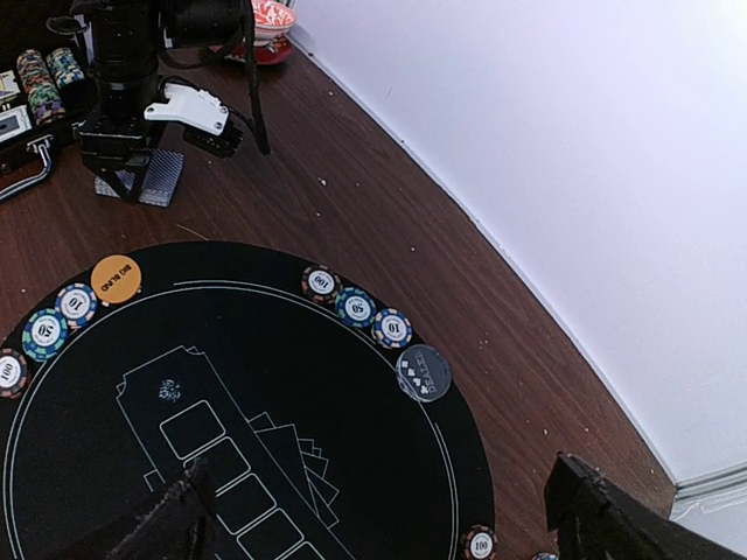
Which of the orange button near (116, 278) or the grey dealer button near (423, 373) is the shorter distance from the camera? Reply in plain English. The orange button is closest.
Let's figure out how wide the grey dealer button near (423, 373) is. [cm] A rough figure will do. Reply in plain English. I'd put it at 6 centimetres.
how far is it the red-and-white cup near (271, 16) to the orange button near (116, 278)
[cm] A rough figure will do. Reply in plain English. Approximately 54 centimetres.
